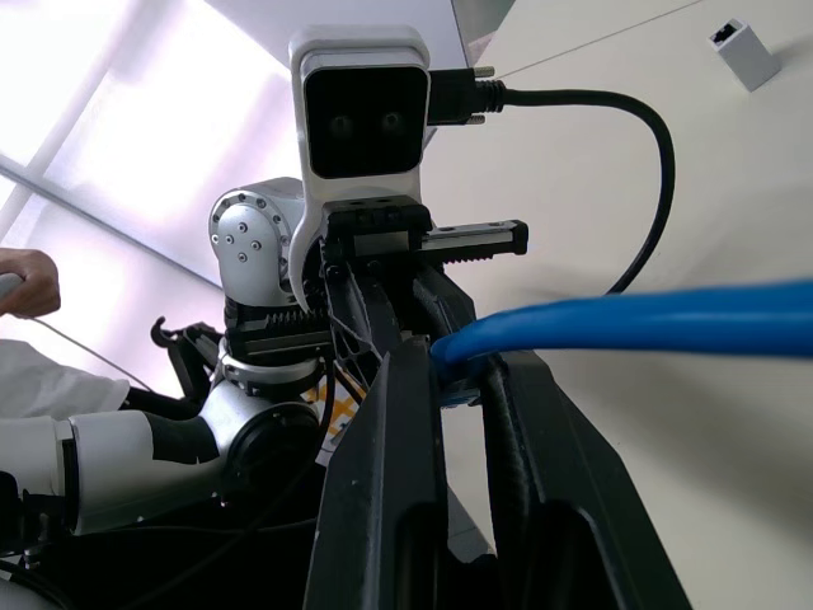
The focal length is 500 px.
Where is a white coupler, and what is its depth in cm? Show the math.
Pixel: (743, 55)
Edges: (721, 25), (767, 79)
Size in the image = √((767 - 721)² + (79 - 25)²) = 71 px
Actual size ≈ 3.9 cm
Distance = focal length · actual size / size in the image = 500 · 3.9 / 71 = 27.5 cm
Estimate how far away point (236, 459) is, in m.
0.30
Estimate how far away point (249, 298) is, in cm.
27.3
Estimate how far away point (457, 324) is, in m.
0.13
